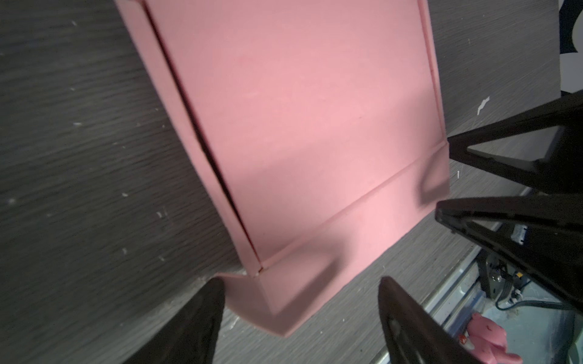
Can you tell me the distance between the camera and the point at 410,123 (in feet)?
0.409

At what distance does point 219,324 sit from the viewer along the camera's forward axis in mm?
97

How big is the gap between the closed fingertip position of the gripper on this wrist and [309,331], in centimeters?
8.5

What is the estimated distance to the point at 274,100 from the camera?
85 millimetres

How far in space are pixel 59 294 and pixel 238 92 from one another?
115mm

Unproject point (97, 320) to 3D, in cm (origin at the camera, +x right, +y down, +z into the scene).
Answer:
(-9.6, 6.5, 9.7)

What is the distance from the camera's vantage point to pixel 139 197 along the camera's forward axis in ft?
0.331

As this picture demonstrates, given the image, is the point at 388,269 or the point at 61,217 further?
the point at 388,269

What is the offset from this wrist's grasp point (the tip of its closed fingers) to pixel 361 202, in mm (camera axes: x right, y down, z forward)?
(34, -36, 17)

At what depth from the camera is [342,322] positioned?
0.551ft

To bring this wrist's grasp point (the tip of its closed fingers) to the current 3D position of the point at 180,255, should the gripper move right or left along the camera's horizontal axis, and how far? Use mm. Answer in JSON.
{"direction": "left", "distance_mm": 64}

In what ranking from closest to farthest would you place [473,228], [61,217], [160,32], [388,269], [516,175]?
[160,32], [61,217], [473,228], [516,175], [388,269]

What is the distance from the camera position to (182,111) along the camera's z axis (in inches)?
2.77

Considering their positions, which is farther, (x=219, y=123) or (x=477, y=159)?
(x=477, y=159)

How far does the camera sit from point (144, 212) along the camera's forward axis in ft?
0.335

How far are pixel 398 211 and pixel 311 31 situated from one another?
105 millimetres

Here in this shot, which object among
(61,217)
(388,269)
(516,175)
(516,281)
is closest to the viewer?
(61,217)

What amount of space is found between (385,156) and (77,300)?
0.165 m

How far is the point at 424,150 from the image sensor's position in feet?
0.436

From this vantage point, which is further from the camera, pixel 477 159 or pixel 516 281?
pixel 516 281

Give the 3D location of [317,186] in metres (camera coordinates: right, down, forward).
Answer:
(0.009, 0.006, 0.097)

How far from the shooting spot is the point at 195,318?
0.252 feet

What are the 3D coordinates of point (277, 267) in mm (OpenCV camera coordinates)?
(-10, 39, 90)

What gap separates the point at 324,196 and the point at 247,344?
109 mm

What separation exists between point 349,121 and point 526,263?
0.114 m

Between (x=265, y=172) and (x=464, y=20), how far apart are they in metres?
0.278

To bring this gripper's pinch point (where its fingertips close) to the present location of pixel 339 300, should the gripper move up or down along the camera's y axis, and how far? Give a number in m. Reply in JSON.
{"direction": "down", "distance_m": 0.045}
